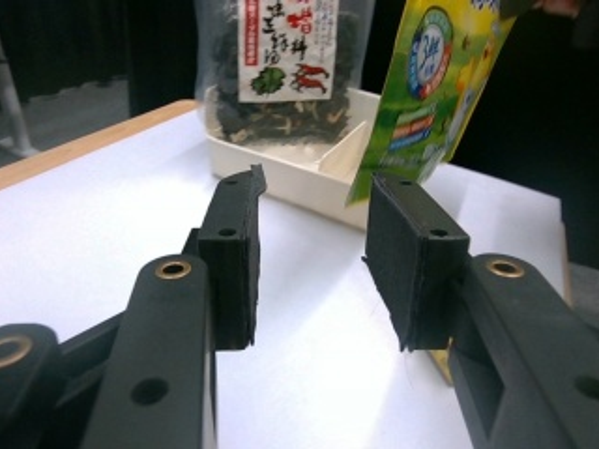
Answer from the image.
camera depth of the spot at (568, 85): 66 cm
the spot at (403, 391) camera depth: 26 cm
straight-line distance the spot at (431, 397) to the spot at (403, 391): 2 cm
